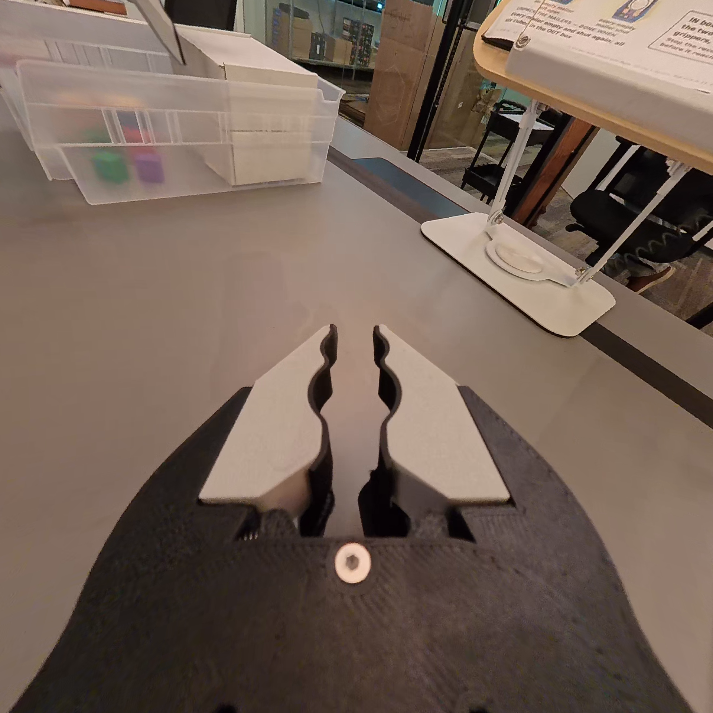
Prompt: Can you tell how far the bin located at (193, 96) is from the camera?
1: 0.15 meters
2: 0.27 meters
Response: 2: 0.27 meters

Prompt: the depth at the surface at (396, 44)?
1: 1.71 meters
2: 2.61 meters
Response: 2: 2.61 meters

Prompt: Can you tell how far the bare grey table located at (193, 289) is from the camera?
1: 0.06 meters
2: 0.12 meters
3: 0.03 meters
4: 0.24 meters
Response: 4: 0.24 meters

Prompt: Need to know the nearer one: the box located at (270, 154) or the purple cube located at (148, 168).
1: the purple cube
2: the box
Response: 1: the purple cube

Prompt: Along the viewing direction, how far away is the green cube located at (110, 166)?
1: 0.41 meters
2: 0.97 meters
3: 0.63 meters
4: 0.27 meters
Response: 4: 0.27 meters

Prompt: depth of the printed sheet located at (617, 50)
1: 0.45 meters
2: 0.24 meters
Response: 2: 0.24 meters

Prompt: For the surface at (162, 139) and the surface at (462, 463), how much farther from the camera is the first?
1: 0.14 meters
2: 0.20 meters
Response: 2: 0.20 meters

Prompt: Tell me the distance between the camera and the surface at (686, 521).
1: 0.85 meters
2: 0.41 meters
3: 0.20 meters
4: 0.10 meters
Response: 3: 0.20 meters

